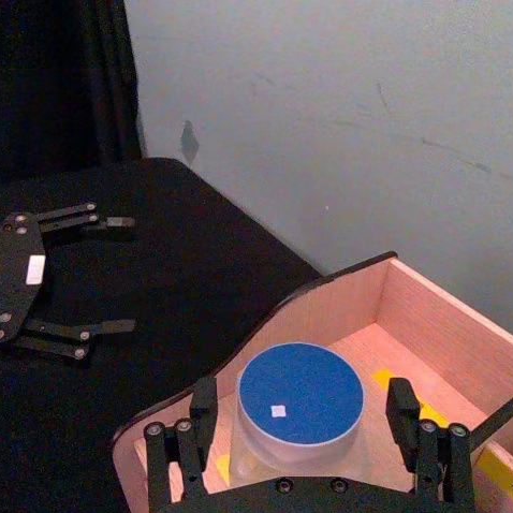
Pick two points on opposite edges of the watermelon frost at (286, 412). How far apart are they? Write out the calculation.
Actual size ≈ 4.8 cm
Edges: (238, 415), (363, 409)
Size in the image = √((363 - 238)² + (415 - 409)²) = 125 px
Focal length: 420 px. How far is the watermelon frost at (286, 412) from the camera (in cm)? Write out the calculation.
Depth = focal length × actual size / size in the image = 420 × 4.8 / 125 = 16.1 cm
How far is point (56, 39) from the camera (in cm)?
71.5
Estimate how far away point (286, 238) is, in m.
0.543
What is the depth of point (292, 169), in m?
0.486
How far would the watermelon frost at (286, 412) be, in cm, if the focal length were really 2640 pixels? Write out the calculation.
Depth = focal length × actual size / size in the image = 2640 × 4.8 / 125 = 101.4 cm
